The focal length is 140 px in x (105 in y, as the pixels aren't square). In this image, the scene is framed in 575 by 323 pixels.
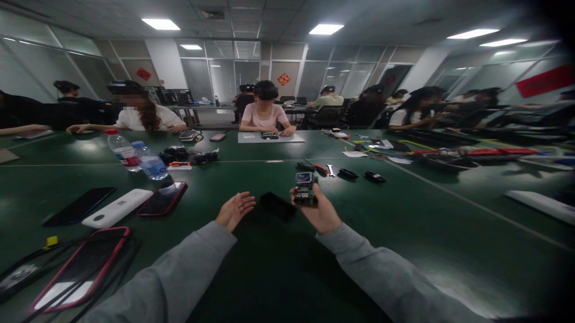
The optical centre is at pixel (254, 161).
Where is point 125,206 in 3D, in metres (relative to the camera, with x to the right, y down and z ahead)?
(-0.373, 0.173, 0.403)

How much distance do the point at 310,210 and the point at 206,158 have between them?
0.572m

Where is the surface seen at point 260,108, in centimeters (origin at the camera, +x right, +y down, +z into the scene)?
(6.1, -62.3, 125.6)

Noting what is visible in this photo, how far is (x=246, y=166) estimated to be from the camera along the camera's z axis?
2.240ft

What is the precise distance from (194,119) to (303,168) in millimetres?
4715

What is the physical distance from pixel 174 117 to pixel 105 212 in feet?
4.415

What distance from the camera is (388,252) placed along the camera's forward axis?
0.244 meters

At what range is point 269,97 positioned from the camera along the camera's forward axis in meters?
1.089

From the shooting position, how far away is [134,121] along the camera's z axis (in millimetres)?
1362

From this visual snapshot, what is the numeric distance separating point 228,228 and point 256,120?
1272mm

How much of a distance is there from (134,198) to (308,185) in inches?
20.26

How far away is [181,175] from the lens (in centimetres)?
60.8

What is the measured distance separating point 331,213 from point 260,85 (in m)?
1.255

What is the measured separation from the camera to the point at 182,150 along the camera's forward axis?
0.766m

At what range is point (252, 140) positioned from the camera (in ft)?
3.248

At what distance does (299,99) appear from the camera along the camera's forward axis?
16.206 ft

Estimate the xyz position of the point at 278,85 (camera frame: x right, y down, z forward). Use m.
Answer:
(0.946, -3.763, 5.241)

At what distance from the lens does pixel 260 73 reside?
5.201m
